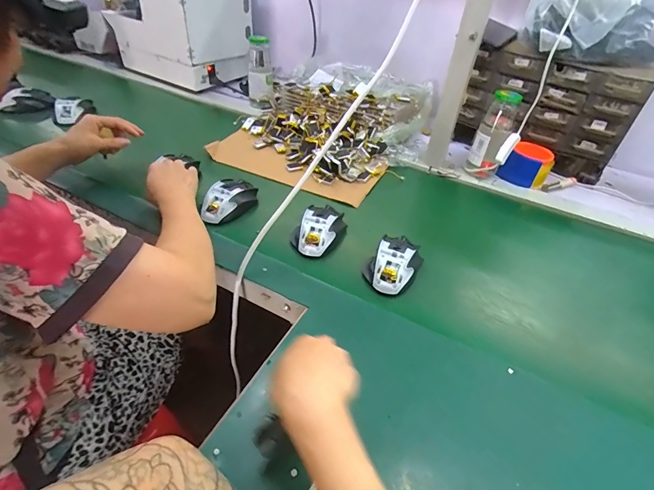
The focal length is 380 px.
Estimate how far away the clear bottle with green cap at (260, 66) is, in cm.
94.7
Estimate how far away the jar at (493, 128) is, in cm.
75.1
